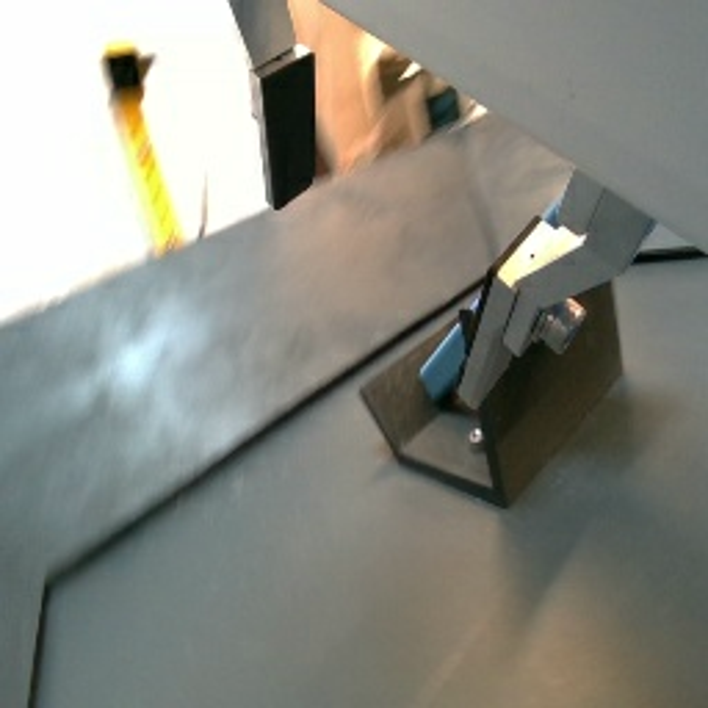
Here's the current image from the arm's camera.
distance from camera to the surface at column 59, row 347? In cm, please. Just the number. 38.3
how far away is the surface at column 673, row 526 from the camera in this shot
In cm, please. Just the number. 16.3
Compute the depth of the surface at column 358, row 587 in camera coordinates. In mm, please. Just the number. 198
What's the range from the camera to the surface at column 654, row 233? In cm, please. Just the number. 38.2
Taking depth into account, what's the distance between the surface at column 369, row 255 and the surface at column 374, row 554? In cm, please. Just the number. 33.4
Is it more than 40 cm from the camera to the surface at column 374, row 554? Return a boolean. False
